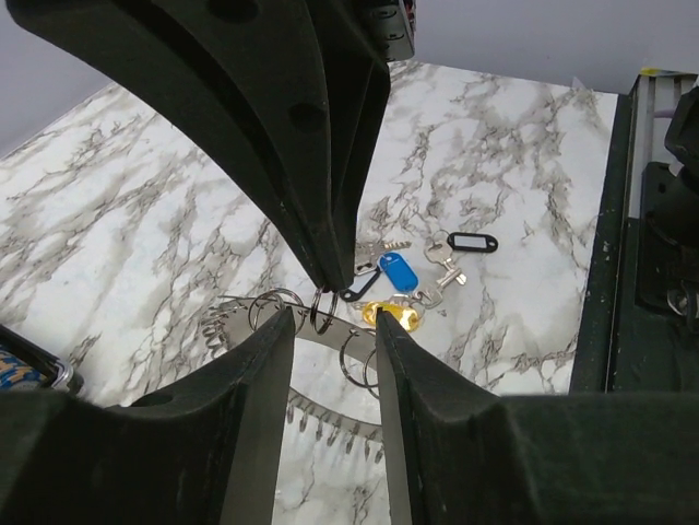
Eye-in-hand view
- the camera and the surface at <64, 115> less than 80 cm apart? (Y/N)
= Y
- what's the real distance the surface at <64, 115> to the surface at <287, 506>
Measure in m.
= 0.623
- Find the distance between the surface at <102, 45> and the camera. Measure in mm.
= 76
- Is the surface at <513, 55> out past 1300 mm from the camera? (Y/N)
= N
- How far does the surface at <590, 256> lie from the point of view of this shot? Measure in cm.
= 39.6
